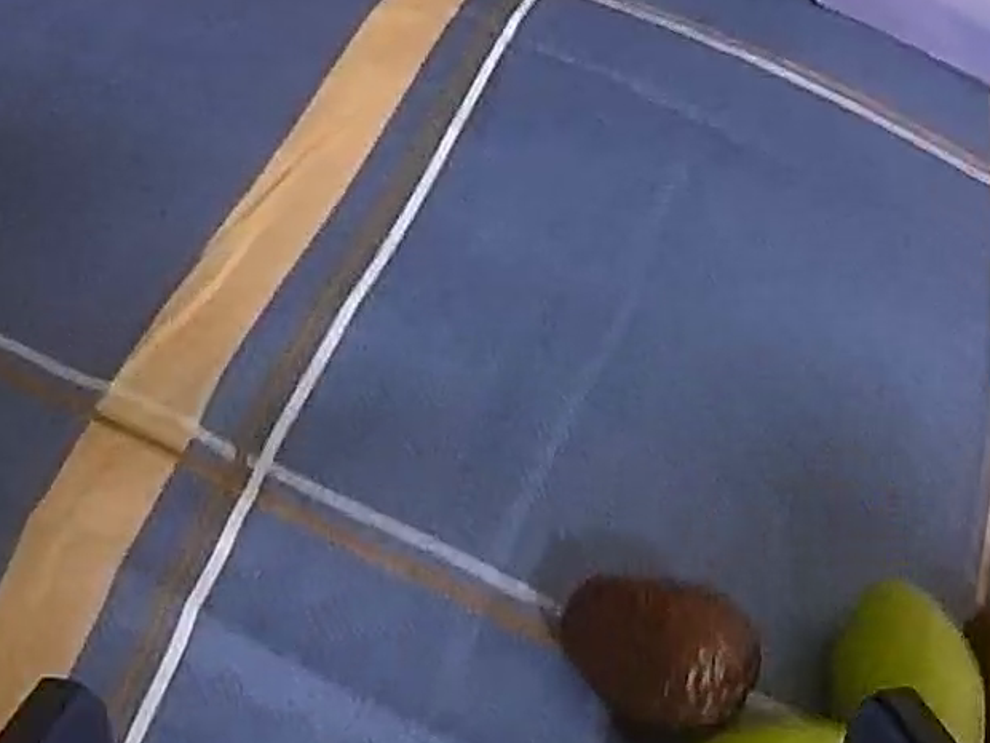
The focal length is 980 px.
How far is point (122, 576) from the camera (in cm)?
21.2
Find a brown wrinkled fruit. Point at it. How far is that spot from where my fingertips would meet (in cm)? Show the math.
Where the fingertips would meet: at (464, 667), depth ≈ 13.1 cm
Brown wrinkled fruit: at (669, 654), depth ≈ 19.6 cm
Ahead = object depth - fingertip depth = 19.6 - 13.1 = 6.5 cm
Right of the fingertips ≈ 4.2 cm
Down from the fingertips ≈ 1.6 cm
Distance = √(ahead² + right² + down²) = √(6.5² + 4.2² + 1.6²) = 7.9 cm
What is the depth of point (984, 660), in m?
0.209
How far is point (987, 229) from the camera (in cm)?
31.1
